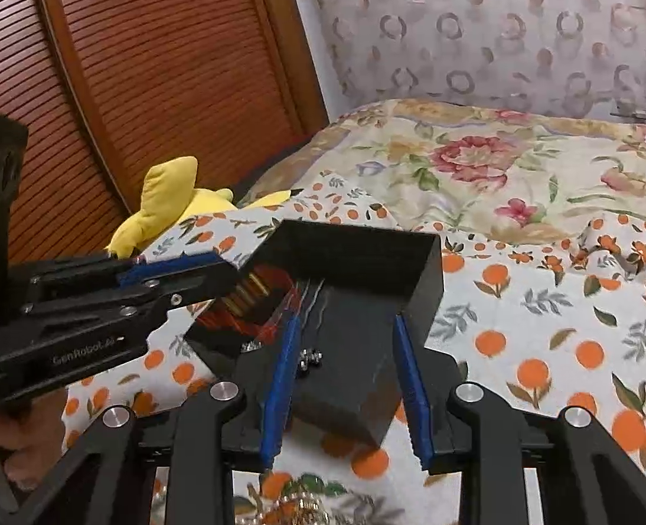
depth of pixel (580,110)
143 cm
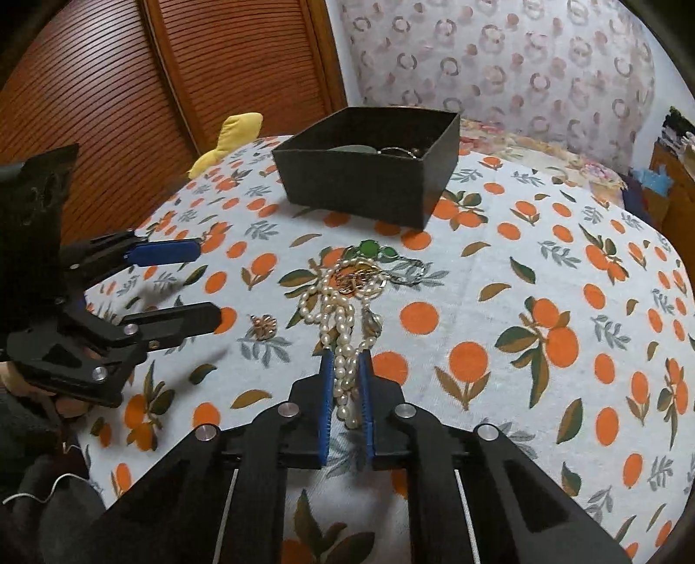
depth of pixel (364,503)
9 cm
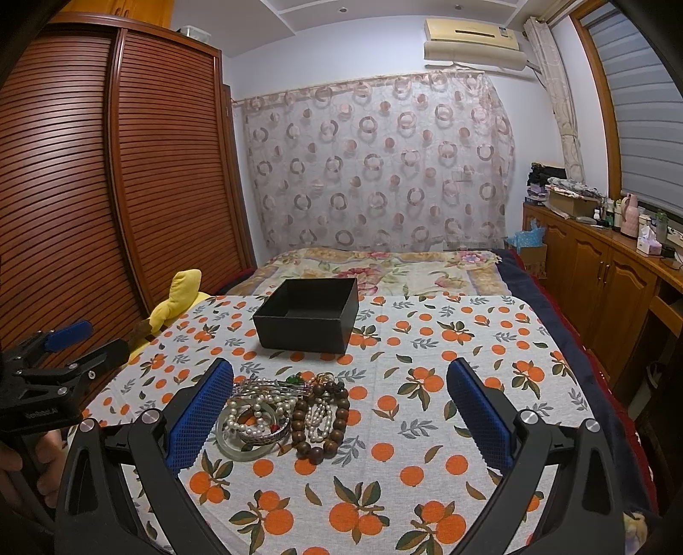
depth of pixel (183,121)
87 cm
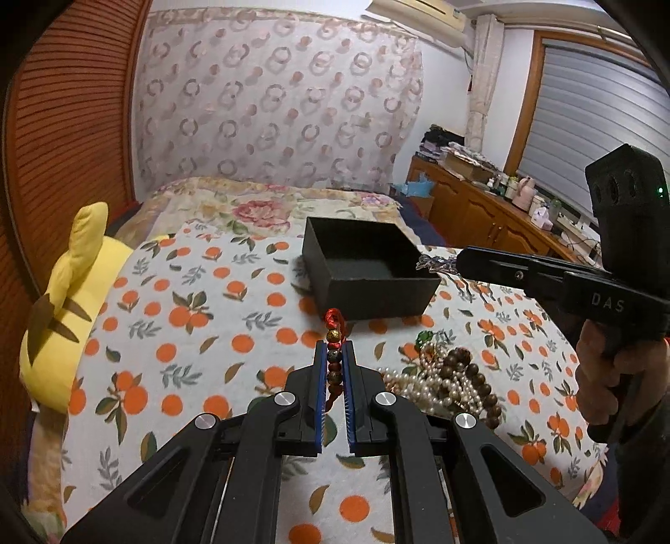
depth of pixel (242,72)
131 cm
